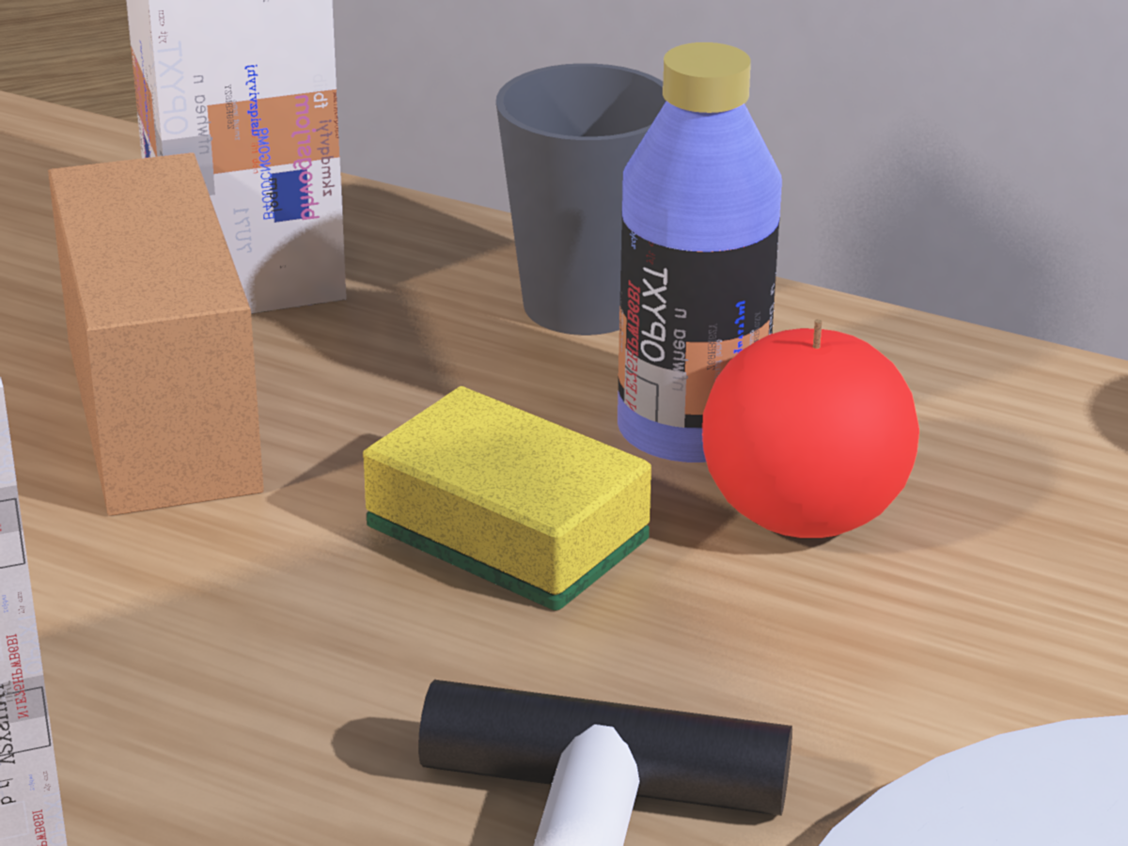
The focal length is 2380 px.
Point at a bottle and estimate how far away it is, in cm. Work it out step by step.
Position in the image: (694, 249)
Edge pixels: (689, 462), (709, 42)
Size in pixels = sqrt((709 - 689)^2 + (462 - 42)^2) = 420 px
Physical size: about 15.4 cm
Distance = focal length * physical size / size in pixels = 2380 * 15.4 / 420 = 87.3 cm
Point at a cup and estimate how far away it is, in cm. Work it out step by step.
Position in the image: (572, 185)
Edge pixels: (535, 321), (588, 63)
Size in pixels = sqrt((588 - 535)^2 + (321 - 63)^2) = 263 px
Physical size: about 10.6 cm
Distance = focal length * physical size / size in pixels = 2380 * 10.6 / 263 = 95.9 cm
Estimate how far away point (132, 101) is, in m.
2.235
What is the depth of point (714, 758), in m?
0.702
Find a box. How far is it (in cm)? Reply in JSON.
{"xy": [157, 333], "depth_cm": 81.0}
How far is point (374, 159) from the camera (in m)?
1.448
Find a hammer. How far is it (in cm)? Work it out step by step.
Position in the image: (603, 756)
Edge pixels: (419, 753), (784, 801)
Size in pixels = sqrt((784 - 419)^2 + (801 - 753)^2) = 368 px
Physical size: about 11.1 cm
Distance = focal length * physical size / size in pixels = 2380 * 11.1 / 368 = 71.8 cm
